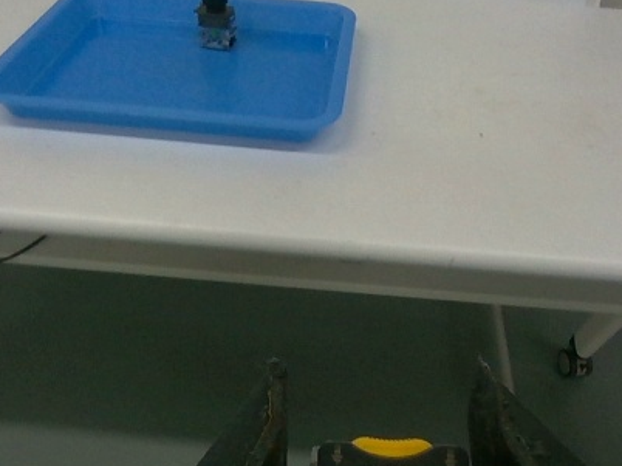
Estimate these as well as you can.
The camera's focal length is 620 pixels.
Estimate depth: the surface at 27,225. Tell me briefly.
It's 489 mm away.
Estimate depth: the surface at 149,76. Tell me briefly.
It's 636 mm away.
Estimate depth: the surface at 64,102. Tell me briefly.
It's 548 mm away.
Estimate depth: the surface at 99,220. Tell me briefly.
It's 485 mm away.
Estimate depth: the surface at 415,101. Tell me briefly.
It's 624 mm away.
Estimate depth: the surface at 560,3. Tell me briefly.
It's 835 mm away.
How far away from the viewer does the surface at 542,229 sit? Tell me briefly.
It's 491 mm away.
